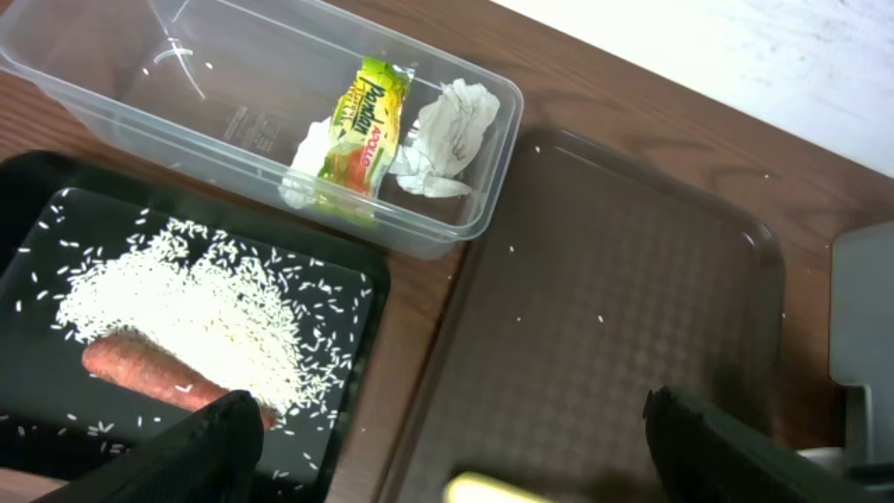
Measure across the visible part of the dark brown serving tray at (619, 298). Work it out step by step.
Actual size ≈ 30.6 cm
Edge pixels: (450, 308), (769, 425)
Size in the image = √((769 − 450)² + (425 − 308)²) = 340 px
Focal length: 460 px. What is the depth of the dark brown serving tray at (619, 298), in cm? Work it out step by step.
Distance from the camera = focal length × actual size ÷ size in the image = 460 × 30.6 ÷ 340 = 41.4 cm
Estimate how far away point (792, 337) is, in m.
0.437
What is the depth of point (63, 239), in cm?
32.9
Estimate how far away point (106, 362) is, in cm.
29.1
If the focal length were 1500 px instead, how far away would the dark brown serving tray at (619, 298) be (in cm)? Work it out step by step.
Distance from the camera = focal length × actual size ÷ size in the image = 1500 × 30.6 ÷ 340 = 135.0 cm
